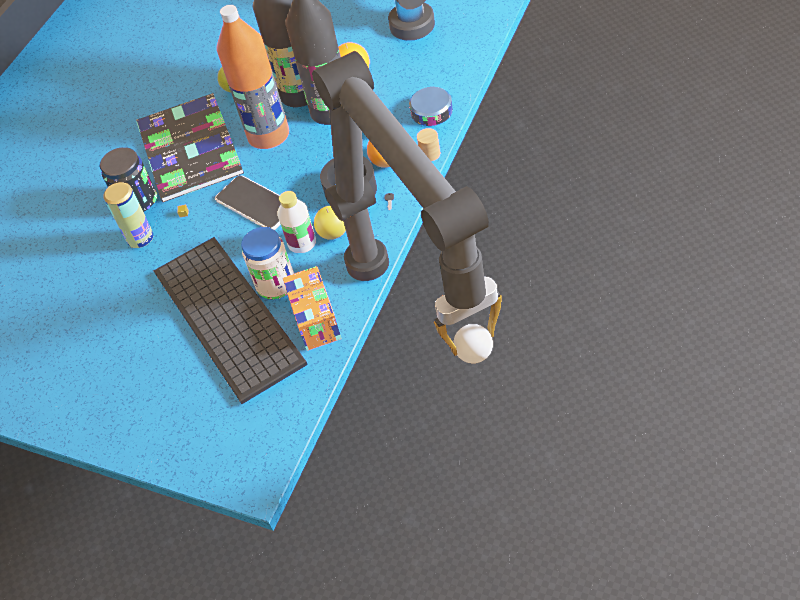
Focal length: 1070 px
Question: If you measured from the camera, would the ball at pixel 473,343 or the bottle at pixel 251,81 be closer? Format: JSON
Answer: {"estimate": "ball"}

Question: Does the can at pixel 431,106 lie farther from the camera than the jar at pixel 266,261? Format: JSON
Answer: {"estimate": true}

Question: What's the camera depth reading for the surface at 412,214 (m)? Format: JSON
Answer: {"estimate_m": 2.01}

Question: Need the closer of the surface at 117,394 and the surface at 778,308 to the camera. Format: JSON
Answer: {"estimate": "surface at 117,394"}

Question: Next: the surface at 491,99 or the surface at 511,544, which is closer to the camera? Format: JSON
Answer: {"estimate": "surface at 511,544"}

